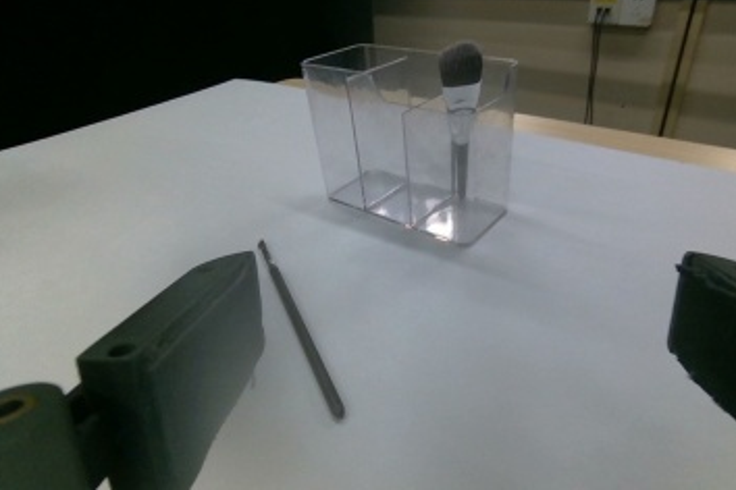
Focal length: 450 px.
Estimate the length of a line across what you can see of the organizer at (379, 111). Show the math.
Real size ≈ 13.4 cm
Edge pixels: (314, 134), (510, 153)
Apparent size = √((510 − 314)² + (153 − 134)²) = 197 px
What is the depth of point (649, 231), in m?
0.286
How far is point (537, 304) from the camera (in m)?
0.238
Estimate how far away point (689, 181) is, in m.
0.336
